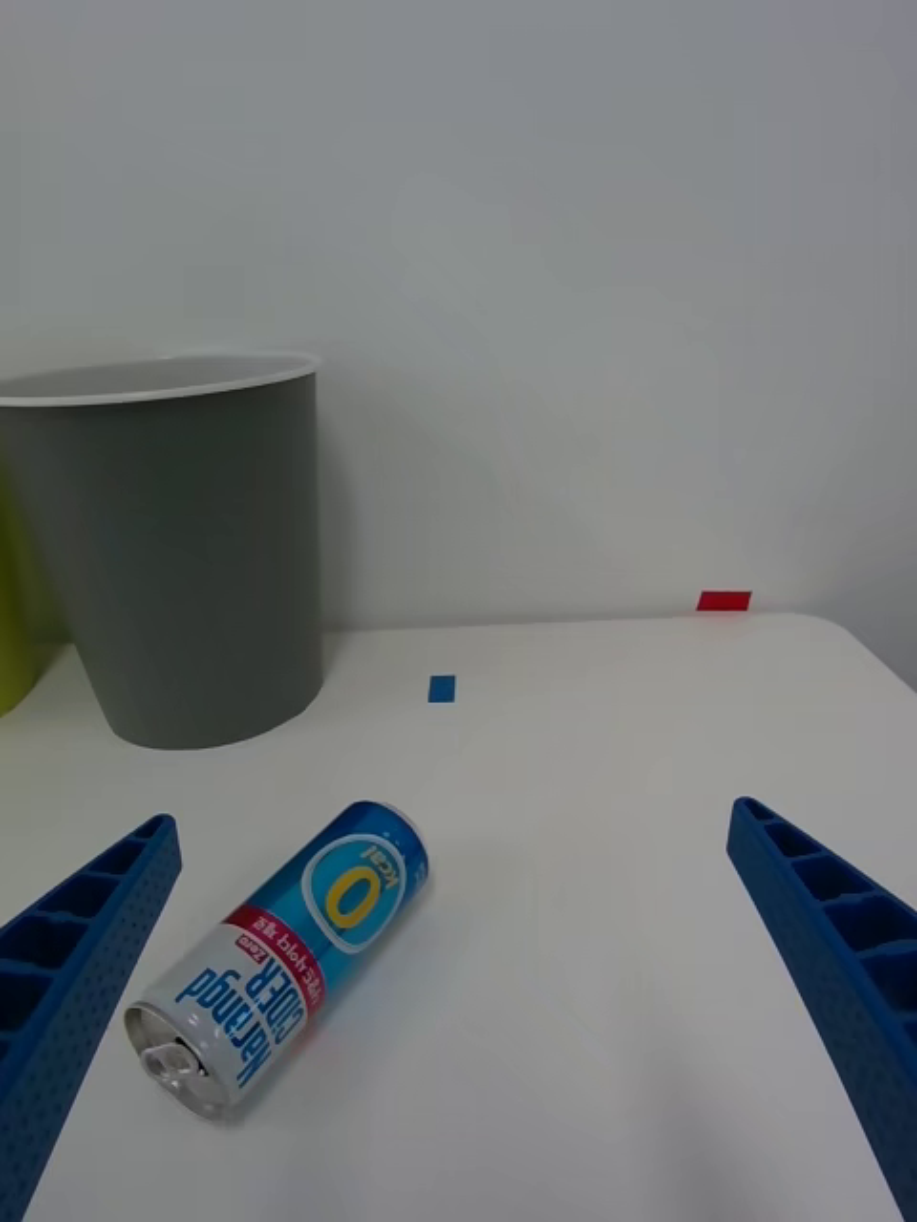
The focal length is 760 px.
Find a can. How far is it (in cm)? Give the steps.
Position in the image: (287, 965)
Endpoints: (237, 907), (332, 1002)
Apparent size = √((332 - 237)² + (1002 - 907)²) = 134 px
True size ≈ 5.5 cm
Depth = focal length · true size / apparent size = 760 · 5.5 / 134 = 31.2 cm
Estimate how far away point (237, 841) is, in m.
0.413
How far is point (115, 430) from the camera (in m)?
0.379
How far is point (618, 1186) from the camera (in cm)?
25.1
